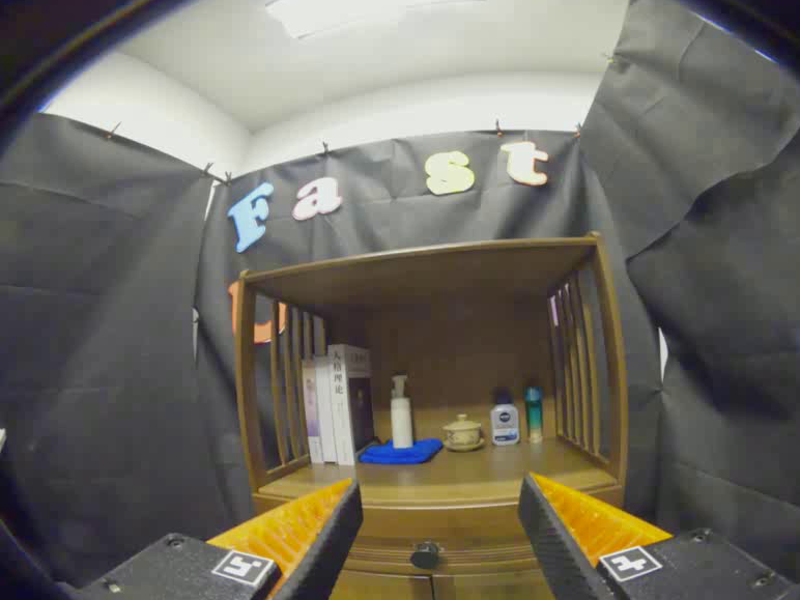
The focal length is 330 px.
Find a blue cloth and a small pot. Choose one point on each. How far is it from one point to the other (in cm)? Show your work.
Blue cloth: pixel (382, 455), depth ≈ 62.4 cm
Small pot: pixel (465, 439), depth ≈ 66.8 cm
Gap in the image plane ≈ 16.8 cm
Depth gap = 66.8 - 62.4 = 4.4 cm
Straight-line distance = √(gap in the image plane² + depth gap²) = √(16.8² + 4.4²) = 17.4 cm
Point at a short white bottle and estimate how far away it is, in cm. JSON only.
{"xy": [502, 413], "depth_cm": 70.6}
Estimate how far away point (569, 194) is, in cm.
111.5
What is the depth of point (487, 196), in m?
1.174
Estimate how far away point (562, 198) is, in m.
1.122
